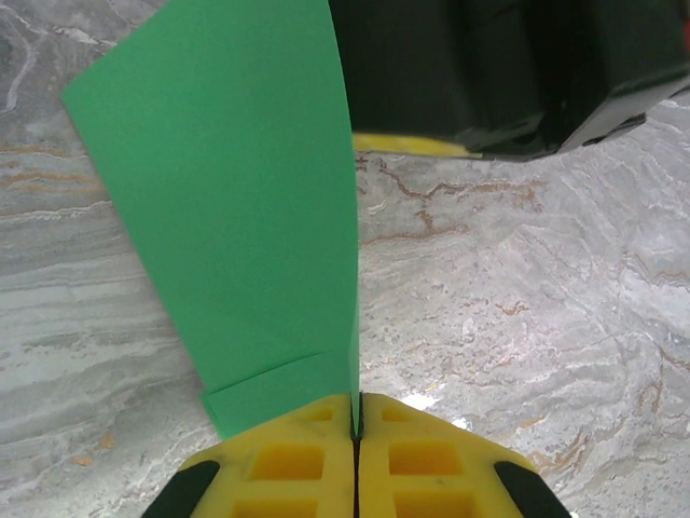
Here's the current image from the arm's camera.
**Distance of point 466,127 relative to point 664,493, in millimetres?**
219 millimetres

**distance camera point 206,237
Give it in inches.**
4 inches

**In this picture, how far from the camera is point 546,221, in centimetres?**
18 centimetres

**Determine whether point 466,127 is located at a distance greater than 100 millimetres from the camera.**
no

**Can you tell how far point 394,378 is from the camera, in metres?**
0.16 metres

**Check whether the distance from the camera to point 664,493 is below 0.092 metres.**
no

